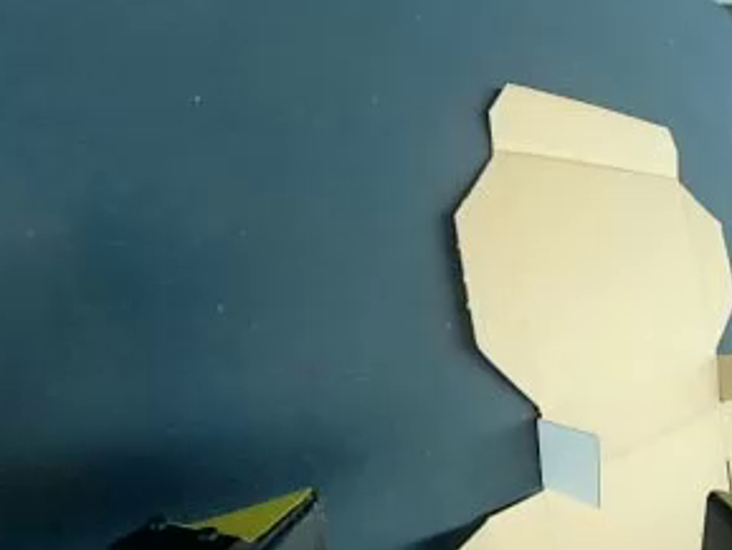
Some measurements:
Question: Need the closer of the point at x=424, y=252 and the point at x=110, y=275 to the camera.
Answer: the point at x=110, y=275

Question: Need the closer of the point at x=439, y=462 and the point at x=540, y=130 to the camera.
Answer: the point at x=439, y=462

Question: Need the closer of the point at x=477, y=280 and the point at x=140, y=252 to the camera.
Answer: the point at x=140, y=252

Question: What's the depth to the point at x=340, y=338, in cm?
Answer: 21.8 cm

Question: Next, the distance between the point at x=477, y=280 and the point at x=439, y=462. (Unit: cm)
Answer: 8.8 cm

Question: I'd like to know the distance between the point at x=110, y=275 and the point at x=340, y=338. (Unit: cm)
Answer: 9.7 cm

